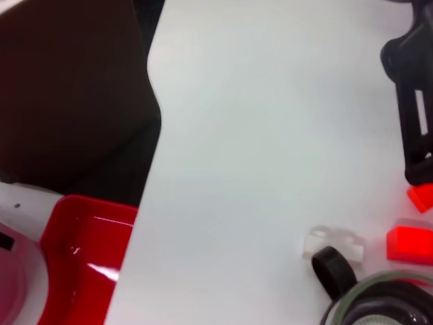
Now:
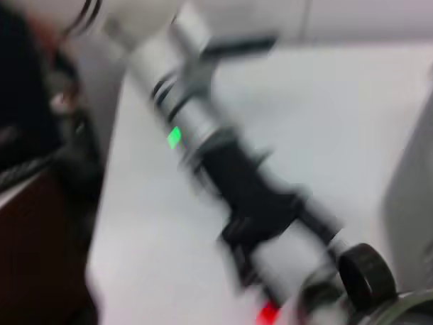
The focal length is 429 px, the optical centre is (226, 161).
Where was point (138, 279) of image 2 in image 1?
[200, 108]
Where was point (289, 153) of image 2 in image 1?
out of view
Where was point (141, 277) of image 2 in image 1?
[205, 106]
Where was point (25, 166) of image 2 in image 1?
out of view
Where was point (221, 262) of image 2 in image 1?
[333, 112]
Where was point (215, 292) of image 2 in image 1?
[316, 154]
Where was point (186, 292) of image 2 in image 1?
[270, 145]
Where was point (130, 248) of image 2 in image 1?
[194, 59]
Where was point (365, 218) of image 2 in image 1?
out of view
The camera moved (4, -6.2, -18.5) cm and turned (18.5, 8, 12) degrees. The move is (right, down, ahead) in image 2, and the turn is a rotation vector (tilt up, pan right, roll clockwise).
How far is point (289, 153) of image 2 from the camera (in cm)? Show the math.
Match in image 1: out of view, so can't triangulate
Depth by eye ≈ 58.4 cm
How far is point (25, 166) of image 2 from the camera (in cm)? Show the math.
Match in image 1: out of view, so can't triangulate
Depth by eye ≈ 77.6 cm
